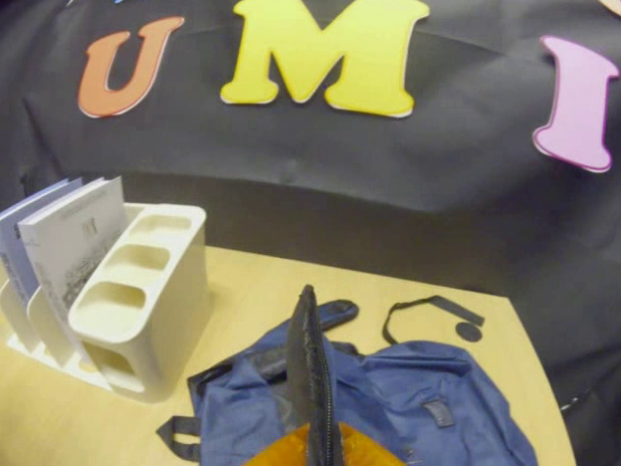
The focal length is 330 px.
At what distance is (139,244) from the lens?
43.1 centimetres

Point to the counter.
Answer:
[39,441]

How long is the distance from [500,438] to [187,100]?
88.4 centimetres

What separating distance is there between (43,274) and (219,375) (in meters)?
0.290

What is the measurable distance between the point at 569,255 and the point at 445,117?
0.423 meters

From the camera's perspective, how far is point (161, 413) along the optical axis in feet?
1.159

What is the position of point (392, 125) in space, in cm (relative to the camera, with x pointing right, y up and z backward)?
(14.6, 23.3, -57.1)

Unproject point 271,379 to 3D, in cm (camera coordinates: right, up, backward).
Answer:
(-5.3, -21.5, -38.8)

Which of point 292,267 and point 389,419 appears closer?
point 389,419

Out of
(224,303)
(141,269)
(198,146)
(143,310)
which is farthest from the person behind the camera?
(198,146)

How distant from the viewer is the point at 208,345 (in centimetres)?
49.3

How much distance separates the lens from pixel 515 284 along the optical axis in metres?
0.648

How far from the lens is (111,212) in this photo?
44.0cm

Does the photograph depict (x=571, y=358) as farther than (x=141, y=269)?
Yes

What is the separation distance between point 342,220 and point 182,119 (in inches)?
17.27

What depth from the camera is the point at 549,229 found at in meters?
0.556

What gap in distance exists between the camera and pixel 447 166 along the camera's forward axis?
0.571 metres

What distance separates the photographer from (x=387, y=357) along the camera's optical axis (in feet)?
1.439
